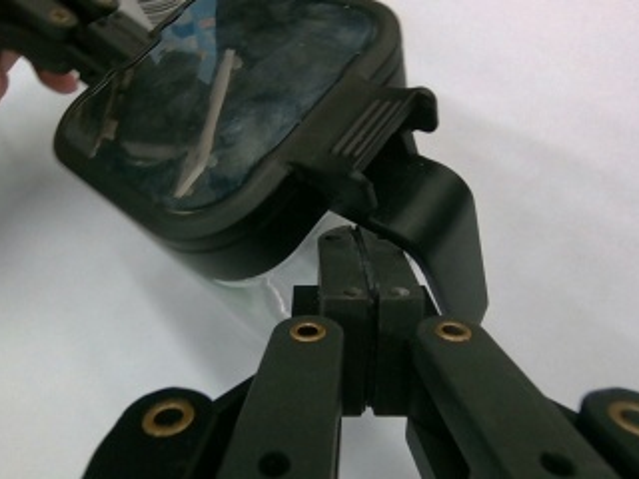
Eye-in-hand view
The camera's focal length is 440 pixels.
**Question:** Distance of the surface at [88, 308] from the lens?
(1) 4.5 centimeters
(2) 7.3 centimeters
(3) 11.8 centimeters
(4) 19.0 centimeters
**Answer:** (4)

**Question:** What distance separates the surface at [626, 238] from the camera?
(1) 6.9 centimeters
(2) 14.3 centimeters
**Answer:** (2)

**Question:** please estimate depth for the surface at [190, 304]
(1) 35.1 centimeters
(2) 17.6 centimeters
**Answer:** (2)

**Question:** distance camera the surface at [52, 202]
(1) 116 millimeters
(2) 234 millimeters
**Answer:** (2)

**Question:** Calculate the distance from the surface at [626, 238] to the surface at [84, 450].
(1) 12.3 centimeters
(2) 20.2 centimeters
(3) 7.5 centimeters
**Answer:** (2)

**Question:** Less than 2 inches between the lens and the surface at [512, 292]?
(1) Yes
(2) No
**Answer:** (2)

